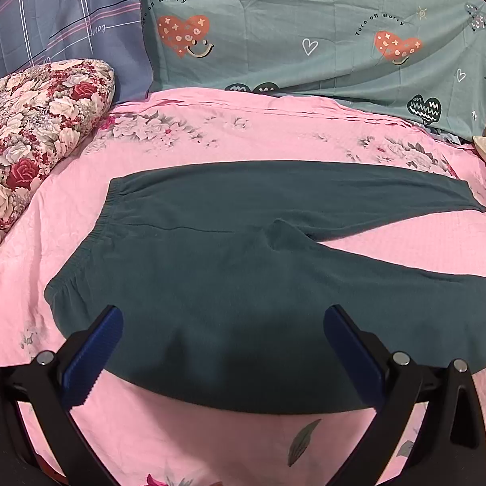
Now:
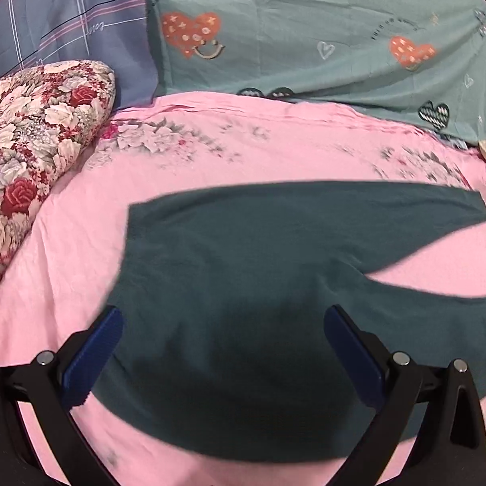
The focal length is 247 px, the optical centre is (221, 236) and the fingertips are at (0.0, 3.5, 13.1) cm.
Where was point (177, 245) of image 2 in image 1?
[147, 210]
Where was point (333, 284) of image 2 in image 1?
[279, 244]
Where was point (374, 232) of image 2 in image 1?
[335, 206]
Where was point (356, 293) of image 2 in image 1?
[305, 256]
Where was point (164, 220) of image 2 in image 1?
[139, 191]
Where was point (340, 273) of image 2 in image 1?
[287, 237]
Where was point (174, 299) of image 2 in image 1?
[134, 249]
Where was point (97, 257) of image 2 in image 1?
[81, 220]
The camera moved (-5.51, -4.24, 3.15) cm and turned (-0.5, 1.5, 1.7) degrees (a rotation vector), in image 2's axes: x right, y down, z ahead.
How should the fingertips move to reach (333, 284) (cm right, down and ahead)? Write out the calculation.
In image 1: (279, 244)
Lens distortion: too large to triangulate
Depth: about 21.6 cm
Right of the camera: about 10.7 cm
Down from the camera: about 4.6 cm
From the fingertips = (right, down, depth) - fingertips = (10.7, 4.6, 21.6) - (0.0, 3.5, 13.1) = (10.7, 1.1, 8.5) cm
Between the fingers? no
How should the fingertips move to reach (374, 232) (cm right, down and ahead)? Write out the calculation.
In image 1: (335, 206)
Lens distortion: too large to triangulate
Depth: about 27.2 cm
Right of the camera: about 19.6 cm
Down from the camera: about -0.5 cm
From the fingertips = (right, down, depth) - fingertips = (19.6, -0.5, 27.2) - (0.0, 3.5, 13.1) = (19.6, -4.0, 14.1) cm
Between the fingers? no
